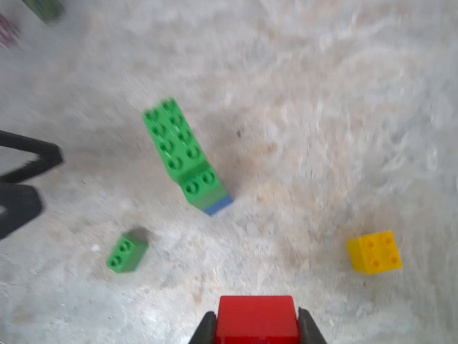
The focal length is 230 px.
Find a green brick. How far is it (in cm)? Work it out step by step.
Position in the image: (126, 255)
Opposite edges: (114, 248), (138, 262)
Apparent size = sqrt((138 - 114)^2 + (262 - 248)^2) = 28 px
Real size: about 3.0 cm
Depth = focal length * real size / apparent size = 230 * 3.0 / 28 = 24.6 cm
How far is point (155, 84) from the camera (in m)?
0.33
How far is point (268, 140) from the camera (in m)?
0.29
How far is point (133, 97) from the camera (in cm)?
32.4
